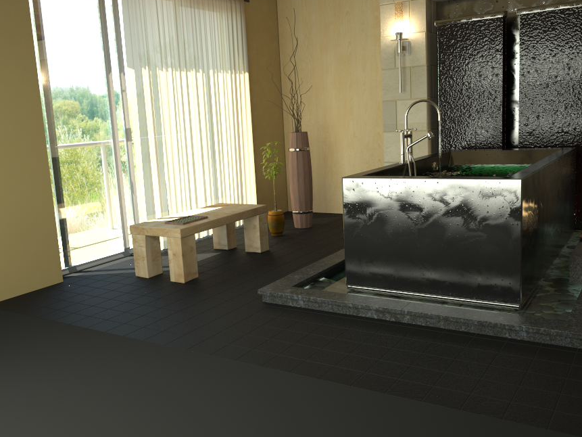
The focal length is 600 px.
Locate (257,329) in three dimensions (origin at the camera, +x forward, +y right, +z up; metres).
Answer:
(3.32, -0.18, -0.61)

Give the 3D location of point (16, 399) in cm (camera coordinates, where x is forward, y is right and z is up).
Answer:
(260, -121, -80)

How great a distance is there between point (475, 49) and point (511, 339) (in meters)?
3.37

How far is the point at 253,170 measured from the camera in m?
6.57

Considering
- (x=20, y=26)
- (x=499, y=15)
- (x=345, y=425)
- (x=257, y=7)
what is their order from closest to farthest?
(x=345, y=425) < (x=20, y=26) < (x=499, y=15) < (x=257, y=7)

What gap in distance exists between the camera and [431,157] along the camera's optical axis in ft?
16.2

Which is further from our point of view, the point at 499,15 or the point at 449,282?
the point at 499,15

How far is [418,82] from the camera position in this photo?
19.2 feet

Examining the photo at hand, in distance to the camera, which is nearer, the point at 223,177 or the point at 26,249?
the point at 26,249

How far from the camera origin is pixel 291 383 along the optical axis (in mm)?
2629

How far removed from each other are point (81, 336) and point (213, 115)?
10.3 feet

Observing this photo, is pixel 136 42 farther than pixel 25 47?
Yes

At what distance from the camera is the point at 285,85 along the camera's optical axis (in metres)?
7.00

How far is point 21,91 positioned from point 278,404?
9.91ft

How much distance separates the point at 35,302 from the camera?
159 inches

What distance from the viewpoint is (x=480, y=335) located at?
307 centimetres

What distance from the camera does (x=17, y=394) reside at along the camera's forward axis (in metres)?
2.64

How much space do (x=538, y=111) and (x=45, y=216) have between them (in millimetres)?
4214

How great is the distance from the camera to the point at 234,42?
20.2 feet

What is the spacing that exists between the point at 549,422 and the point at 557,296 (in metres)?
1.52

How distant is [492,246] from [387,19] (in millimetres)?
3293

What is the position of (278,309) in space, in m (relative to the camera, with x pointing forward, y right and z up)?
(3.64, -0.08, -0.55)

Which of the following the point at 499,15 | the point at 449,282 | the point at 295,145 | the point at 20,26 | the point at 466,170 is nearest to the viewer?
the point at 449,282
